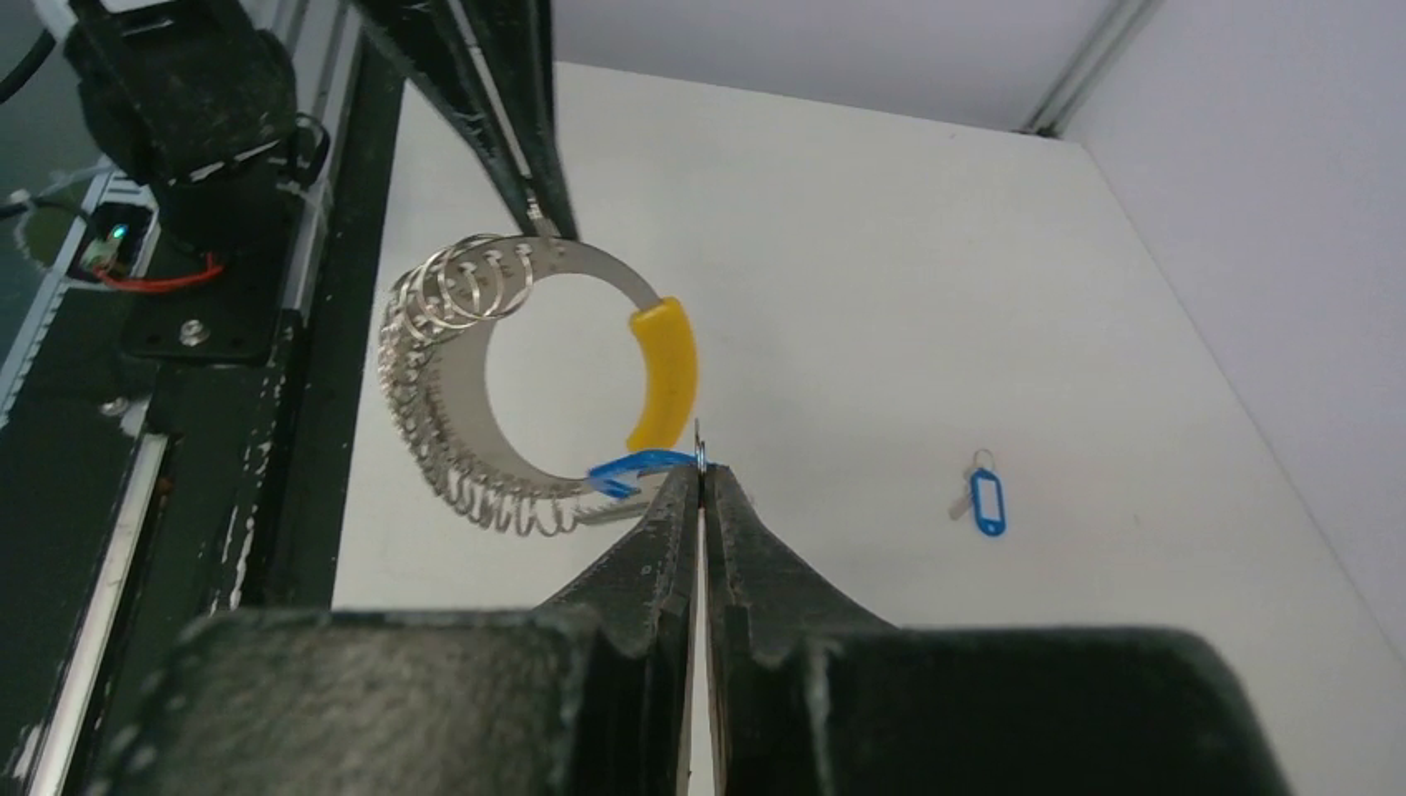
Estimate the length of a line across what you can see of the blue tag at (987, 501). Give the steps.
Physical size ~ 4.9 cm
Opposite edges: (983, 467), (992, 536)
Size in the image = sqrt((992 - 983)**2 + (536 - 467)**2) = 70 px
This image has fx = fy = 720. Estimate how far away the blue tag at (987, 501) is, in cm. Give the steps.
Depth = focal length * physical size / size in the image = 720 * 4.9 / 70 = 50.4 cm
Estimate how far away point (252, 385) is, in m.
0.40
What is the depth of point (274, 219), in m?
0.42
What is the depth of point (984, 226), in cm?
65.9
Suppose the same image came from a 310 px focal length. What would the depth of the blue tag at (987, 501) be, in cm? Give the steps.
Depth = focal length * physical size / size in the image = 310 * 4.9 / 70 = 21.7 cm
